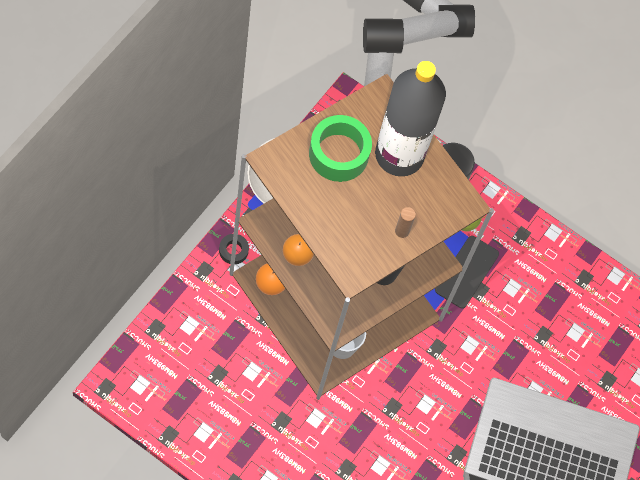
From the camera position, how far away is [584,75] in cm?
467.5

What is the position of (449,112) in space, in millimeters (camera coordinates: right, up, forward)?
(363, 357, 4591)

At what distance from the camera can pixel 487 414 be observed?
3289 mm

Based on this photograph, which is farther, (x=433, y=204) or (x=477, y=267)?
(x=477, y=267)

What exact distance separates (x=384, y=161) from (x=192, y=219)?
62.68 inches

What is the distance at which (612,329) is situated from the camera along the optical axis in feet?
11.14

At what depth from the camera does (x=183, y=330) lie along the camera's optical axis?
3.31 meters

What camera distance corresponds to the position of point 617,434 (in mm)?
3298

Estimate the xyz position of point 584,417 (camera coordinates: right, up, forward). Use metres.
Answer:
(0.533, -0.358, 3.305)

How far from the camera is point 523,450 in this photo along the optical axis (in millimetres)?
3267

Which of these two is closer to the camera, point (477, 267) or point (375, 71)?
point (375, 71)

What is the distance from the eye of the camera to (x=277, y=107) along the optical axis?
179.08 inches

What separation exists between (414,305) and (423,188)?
564 mm

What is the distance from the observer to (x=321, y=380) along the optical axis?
3.17m

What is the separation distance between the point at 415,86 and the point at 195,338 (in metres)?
0.92

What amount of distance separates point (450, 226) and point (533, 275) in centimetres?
64.4
